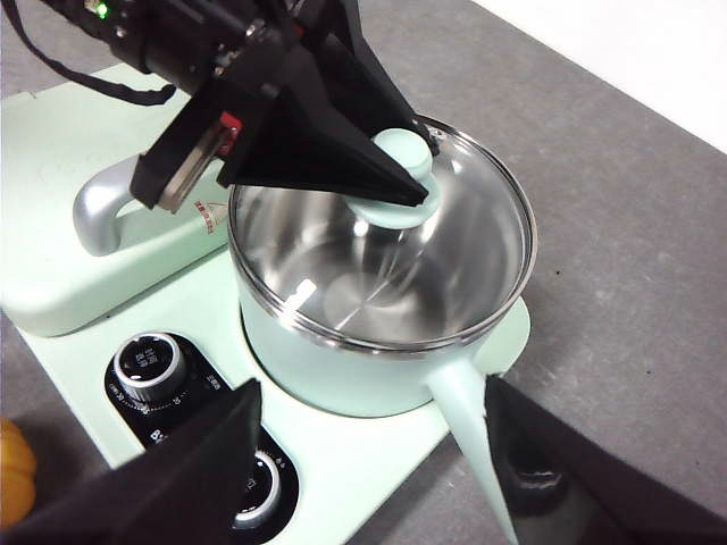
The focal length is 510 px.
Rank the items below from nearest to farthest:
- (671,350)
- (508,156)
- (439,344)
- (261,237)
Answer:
(439,344) → (261,237) → (671,350) → (508,156)

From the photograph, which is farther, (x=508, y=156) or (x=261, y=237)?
(x=508, y=156)

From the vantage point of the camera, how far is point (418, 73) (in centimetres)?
58.2

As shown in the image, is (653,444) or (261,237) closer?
(261,237)

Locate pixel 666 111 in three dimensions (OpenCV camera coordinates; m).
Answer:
(0.339, -0.184, 0.595)

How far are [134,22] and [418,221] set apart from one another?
0.14m

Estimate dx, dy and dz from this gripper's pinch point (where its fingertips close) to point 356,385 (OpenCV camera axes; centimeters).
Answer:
(-0.9, 2.7, 12.7)

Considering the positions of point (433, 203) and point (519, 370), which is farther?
point (519, 370)

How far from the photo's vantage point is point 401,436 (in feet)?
0.94

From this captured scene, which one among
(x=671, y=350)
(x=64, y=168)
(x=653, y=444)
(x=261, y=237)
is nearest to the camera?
(x=261, y=237)

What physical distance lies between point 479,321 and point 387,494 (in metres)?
0.11

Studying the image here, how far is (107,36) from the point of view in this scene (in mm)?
188

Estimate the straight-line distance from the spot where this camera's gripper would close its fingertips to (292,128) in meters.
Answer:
0.11

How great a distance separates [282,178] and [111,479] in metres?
0.15

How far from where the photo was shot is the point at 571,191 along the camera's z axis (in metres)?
0.50

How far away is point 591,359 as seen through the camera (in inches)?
15.65

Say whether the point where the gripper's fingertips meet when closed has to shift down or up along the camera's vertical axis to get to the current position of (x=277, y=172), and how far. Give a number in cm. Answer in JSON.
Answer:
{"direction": "up", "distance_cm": 6.9}

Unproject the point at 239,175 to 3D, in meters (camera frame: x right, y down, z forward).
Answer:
(-0.052, -0.037, 0.201)

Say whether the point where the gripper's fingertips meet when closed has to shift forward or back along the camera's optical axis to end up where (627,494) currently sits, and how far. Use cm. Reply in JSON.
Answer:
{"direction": "back", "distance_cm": 5.0}

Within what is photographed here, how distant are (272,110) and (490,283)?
0.473 ft

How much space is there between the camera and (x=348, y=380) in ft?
0.81

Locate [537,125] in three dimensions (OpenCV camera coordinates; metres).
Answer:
(0.179, -0.157, 0.556)

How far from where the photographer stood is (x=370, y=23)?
628 millimetres

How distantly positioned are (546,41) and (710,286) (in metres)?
0.37

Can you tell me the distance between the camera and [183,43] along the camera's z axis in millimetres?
183

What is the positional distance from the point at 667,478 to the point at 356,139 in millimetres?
322

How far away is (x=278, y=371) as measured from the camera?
282mm
